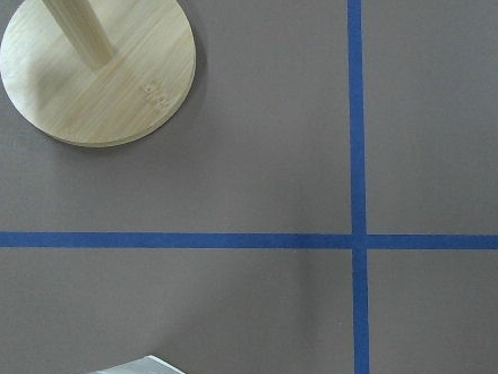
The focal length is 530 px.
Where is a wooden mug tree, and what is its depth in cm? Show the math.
Location: (99, 48)
Endpoints: (1, 43), (194, 71)
Apparent span = sqrt((194 - 1)^2 + (71 - 43)^2) = 195 px
Physical span ≈ 13.3 cm
Depth = focal length * physical span / apparent span = 530 * 13.3 / 195 = 36.1 cm
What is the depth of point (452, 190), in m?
0.360
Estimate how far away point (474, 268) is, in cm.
35.1
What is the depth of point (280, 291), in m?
0.344
